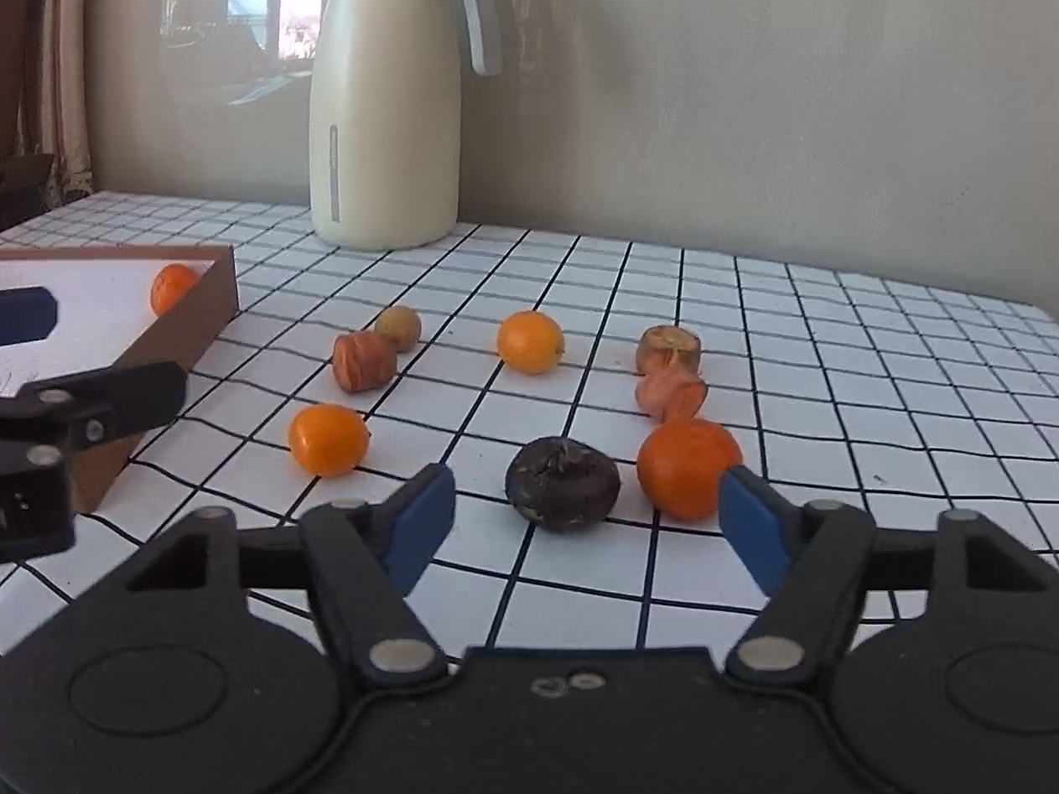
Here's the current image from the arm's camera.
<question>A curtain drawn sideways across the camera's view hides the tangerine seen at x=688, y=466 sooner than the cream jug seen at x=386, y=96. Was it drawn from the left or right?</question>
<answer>right</answer>
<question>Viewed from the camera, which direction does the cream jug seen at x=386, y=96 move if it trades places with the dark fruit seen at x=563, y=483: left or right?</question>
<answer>right</answer>
